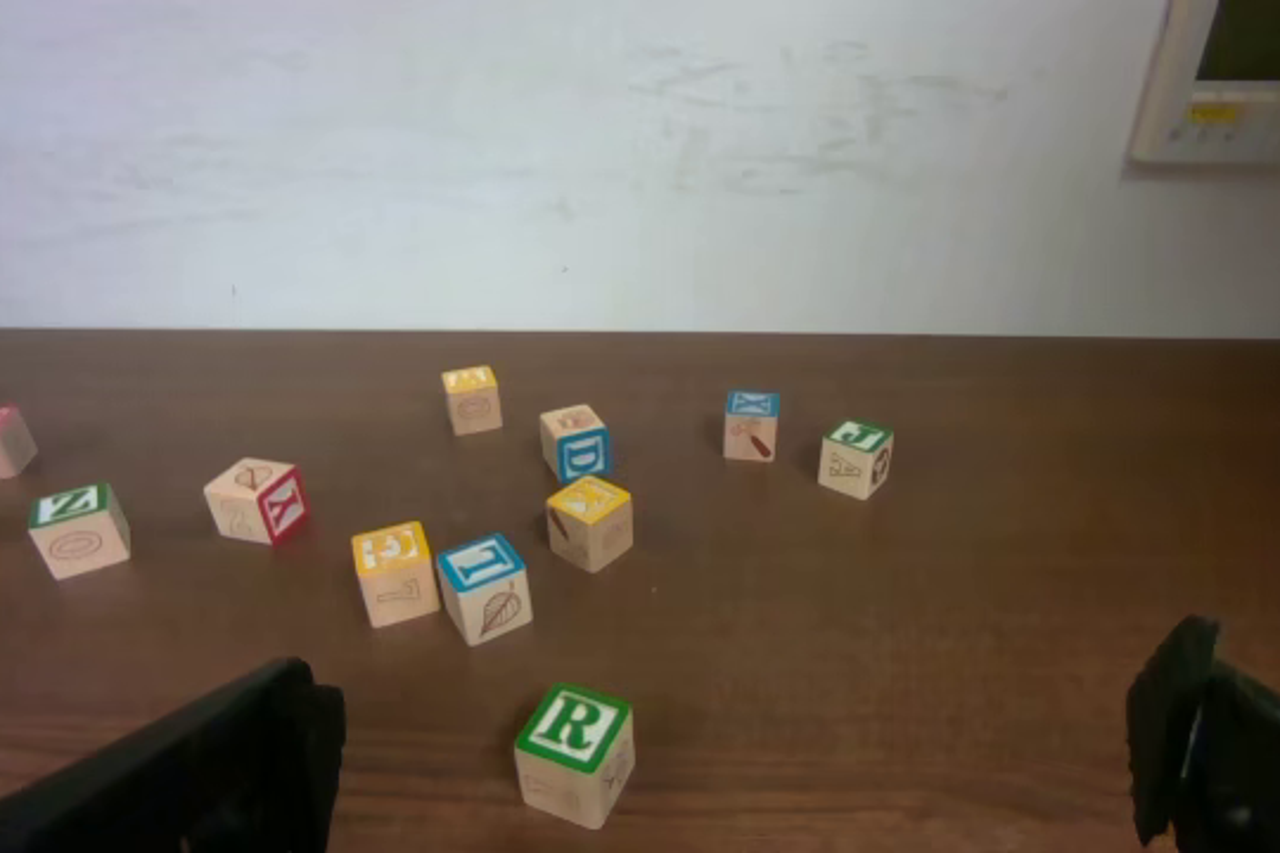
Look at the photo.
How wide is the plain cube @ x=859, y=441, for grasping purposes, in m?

Approximately 0.036 metres

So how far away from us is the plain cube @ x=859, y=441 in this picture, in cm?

Approximately 42.2 centimetres

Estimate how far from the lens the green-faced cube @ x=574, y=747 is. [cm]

Approximately 25.2 centimetres

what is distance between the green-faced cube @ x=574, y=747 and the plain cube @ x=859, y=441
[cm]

Approximately 23.4 centimetres

